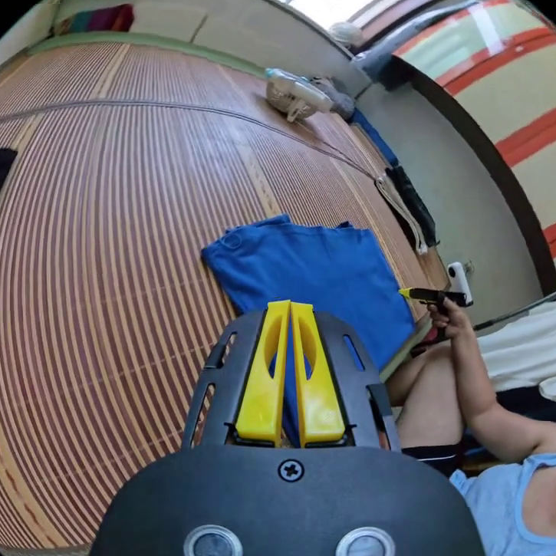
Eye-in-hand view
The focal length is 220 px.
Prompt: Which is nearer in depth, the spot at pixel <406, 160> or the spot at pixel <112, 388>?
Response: The spot at pixel <112, 388>.

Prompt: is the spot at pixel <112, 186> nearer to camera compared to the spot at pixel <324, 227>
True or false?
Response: True.

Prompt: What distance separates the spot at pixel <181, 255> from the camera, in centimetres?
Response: About 31.5 cm.

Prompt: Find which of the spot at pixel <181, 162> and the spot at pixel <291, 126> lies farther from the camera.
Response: The spot at pixel <291, 126>.

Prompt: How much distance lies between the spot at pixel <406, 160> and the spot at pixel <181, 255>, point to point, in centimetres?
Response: About 238.1 cm.

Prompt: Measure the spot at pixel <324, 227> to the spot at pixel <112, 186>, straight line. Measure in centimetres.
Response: About 48.3 cm.

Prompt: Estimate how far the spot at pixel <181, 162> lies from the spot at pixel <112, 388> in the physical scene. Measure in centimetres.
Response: About 42.0 cm.

